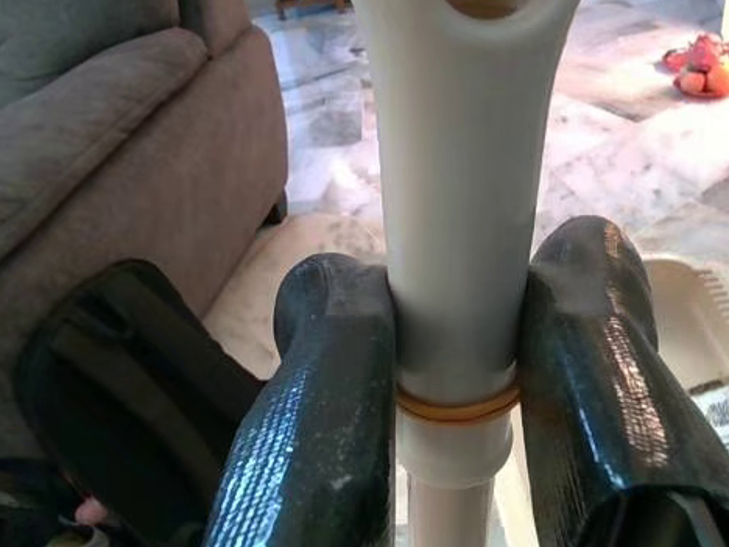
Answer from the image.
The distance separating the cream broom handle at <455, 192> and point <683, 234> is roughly 1319 mm.
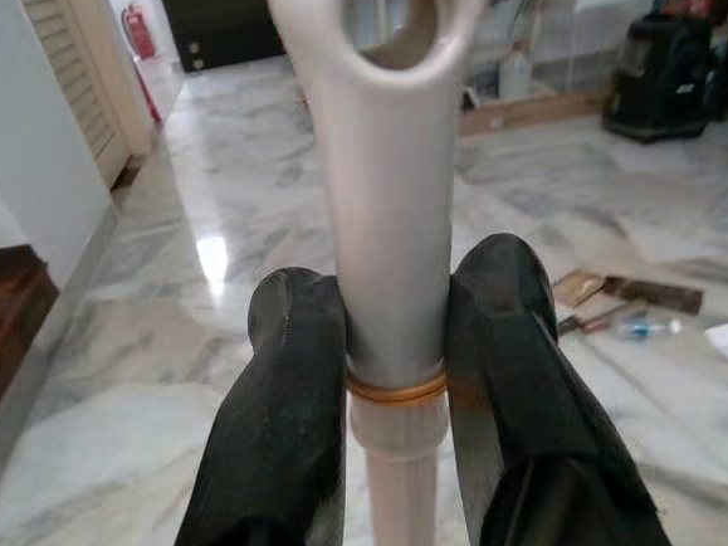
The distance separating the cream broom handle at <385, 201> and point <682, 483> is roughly 1019 mm.
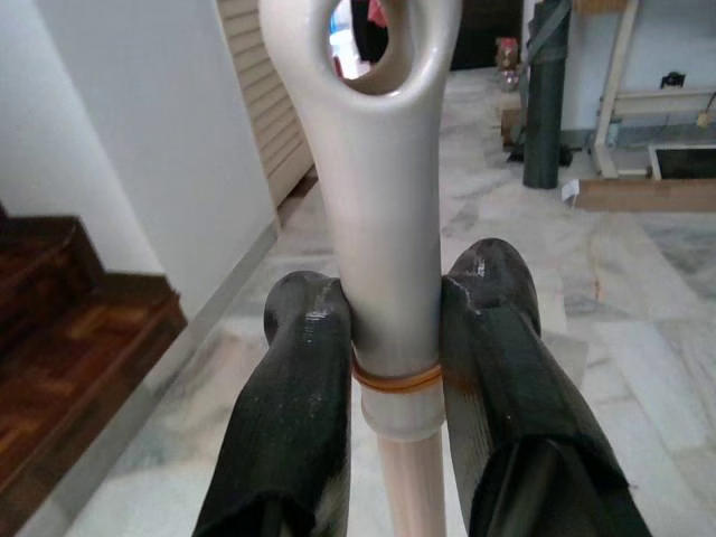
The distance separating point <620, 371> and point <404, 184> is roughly 1120 mm.
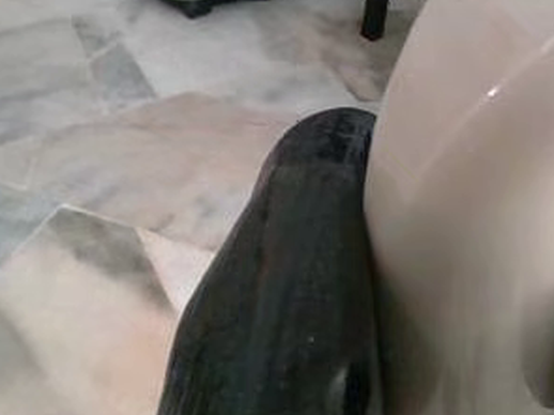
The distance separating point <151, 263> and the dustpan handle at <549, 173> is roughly 988 mm.
